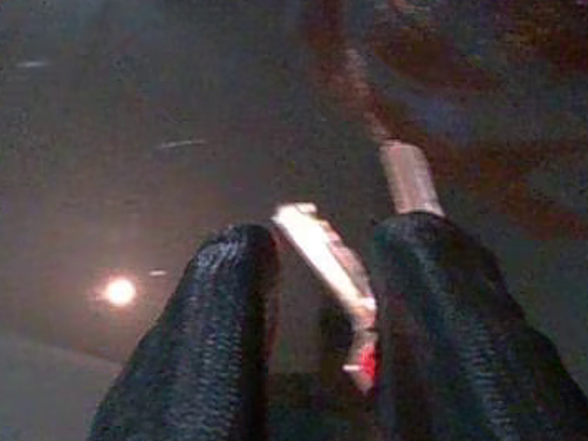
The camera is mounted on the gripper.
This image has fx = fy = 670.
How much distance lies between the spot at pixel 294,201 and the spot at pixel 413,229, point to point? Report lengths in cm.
roughly 7.2 centimetres
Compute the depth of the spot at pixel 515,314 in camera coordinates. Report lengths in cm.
It's roughly 7.6 centimetres from the lens.
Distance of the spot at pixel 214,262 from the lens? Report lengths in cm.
About 8.2 centimetres.
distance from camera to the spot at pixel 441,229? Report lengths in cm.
9.1 centimetres or so.
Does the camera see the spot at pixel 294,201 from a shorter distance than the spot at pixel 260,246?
no
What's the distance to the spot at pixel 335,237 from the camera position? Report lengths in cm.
It's roughly 15.1 centimetres from the lens.
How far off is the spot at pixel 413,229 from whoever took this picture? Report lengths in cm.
The spot at pixel 413,229 sits about 9.1 centimetres away.
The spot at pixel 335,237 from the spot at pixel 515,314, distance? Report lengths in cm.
It's about 7.7 centimetres.
